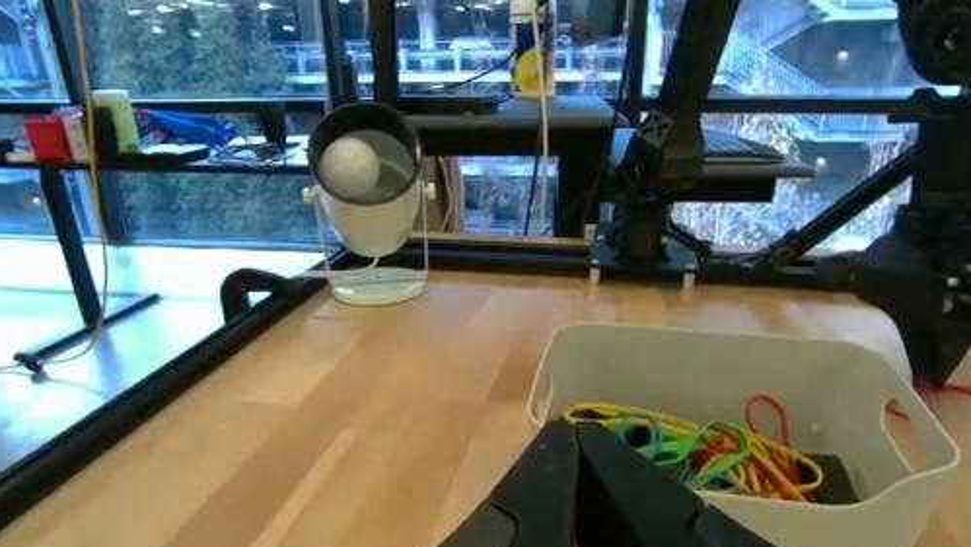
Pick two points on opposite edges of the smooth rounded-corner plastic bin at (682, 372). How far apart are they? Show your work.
Physical span ≈ 21.0 cm
Edge pixels: (581, 323), (932, 505)
Span in pixels = √((932 − 581)² + (505 − 323)²) = 395 px
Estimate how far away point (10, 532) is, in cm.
34.9
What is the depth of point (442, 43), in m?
3.169
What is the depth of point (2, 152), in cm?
234.7
